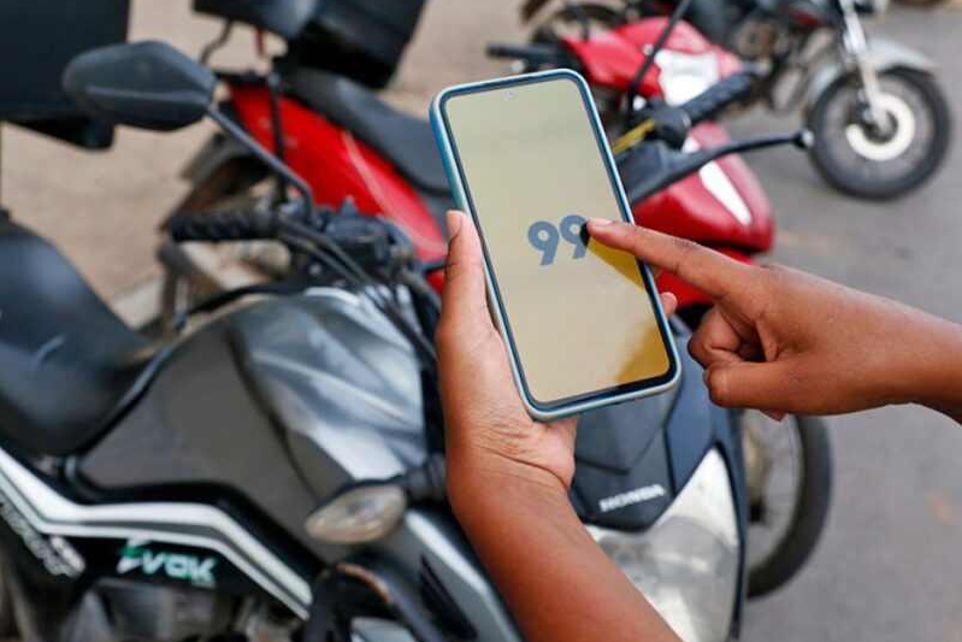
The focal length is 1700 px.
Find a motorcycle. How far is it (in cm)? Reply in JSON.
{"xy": [418, 202], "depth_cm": 297.4}
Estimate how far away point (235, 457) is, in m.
1.908
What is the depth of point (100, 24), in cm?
242.8
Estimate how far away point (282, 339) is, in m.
1.894
